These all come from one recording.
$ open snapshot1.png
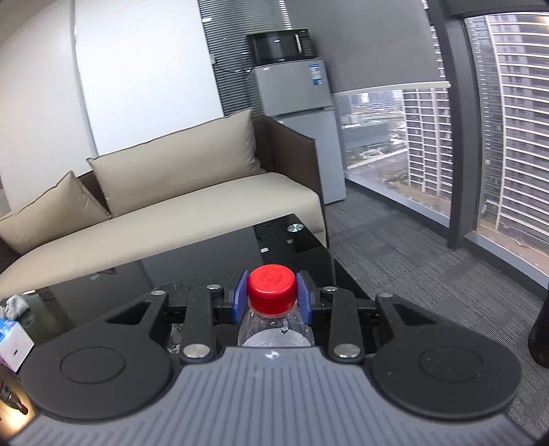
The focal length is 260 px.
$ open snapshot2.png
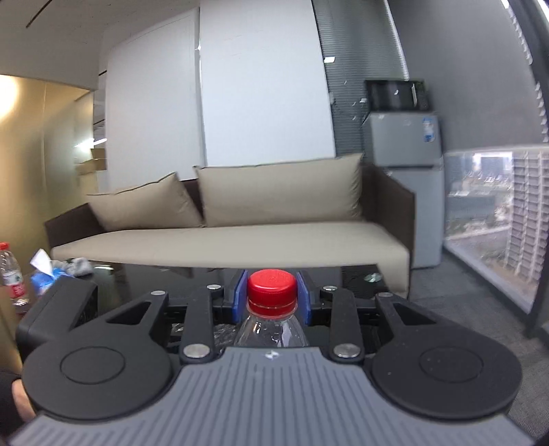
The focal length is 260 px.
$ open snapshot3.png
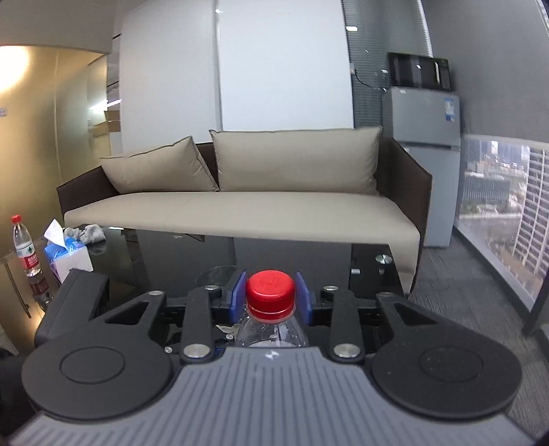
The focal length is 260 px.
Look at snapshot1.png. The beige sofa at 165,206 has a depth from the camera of 4.0 ft.
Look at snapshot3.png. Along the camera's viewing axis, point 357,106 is 6.0 ft out.
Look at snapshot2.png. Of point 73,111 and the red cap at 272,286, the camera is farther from point 73,111.
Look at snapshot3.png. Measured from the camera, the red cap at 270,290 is 0.4 ft away.
